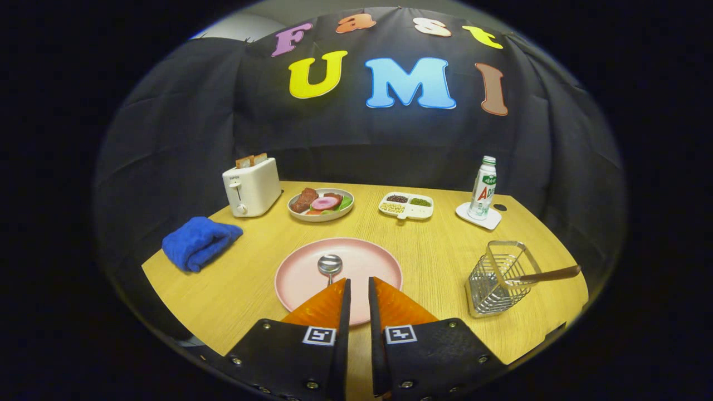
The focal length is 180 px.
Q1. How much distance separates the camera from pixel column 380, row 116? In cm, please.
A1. The camera is 65.9 centimetres from pixel column 380, row 116.

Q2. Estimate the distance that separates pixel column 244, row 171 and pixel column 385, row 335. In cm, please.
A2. I'd say 55.9 centimetres.

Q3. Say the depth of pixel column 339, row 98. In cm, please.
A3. Somewhere near 65.0 centimetres.

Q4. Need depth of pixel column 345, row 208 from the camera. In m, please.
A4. 0.518 metres, roughly.

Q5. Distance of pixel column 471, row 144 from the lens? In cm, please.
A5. That's 61.8 centimetres.

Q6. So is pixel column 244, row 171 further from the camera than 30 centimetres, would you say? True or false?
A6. True

